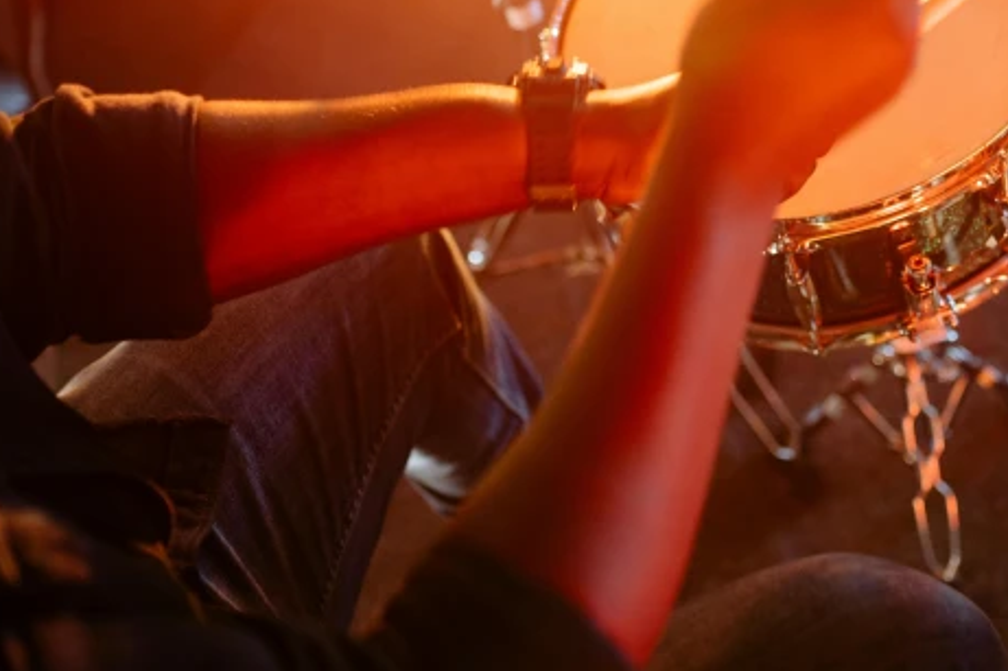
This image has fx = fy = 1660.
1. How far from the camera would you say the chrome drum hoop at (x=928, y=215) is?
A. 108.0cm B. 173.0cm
A
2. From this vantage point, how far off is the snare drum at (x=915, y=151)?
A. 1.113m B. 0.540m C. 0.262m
A
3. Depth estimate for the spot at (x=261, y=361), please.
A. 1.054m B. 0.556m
A
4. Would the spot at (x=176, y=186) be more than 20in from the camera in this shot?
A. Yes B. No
A
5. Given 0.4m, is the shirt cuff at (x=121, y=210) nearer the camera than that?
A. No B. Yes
A
